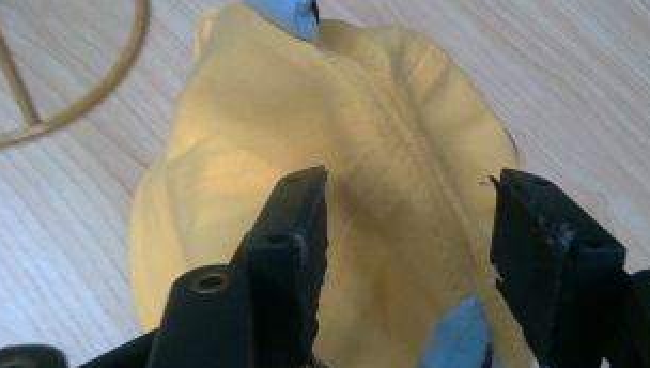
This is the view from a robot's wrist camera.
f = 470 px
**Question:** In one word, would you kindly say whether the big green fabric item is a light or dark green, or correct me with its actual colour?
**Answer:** Yellow

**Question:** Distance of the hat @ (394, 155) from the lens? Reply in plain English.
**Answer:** In this image, the depth of the hat @ (394, 155) is roughly 10.5 cm.

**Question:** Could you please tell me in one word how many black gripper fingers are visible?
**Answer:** Two

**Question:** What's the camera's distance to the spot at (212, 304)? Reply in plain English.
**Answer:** The spot at (212, 304) lies at roughly 6.6 cm from the camera.

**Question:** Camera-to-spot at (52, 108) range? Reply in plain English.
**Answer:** The spot at (52, 108) has a depth from the camera of 24.7 cm.

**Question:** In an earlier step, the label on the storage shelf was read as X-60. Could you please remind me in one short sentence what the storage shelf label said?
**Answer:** The storage shelf label said X-60.

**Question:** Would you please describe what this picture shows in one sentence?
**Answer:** A black two-fingered gripper is positioned over a soft yellow fabric item with blue parts, which rests on a pale wood-grain surface near a curved tan cord or tube.

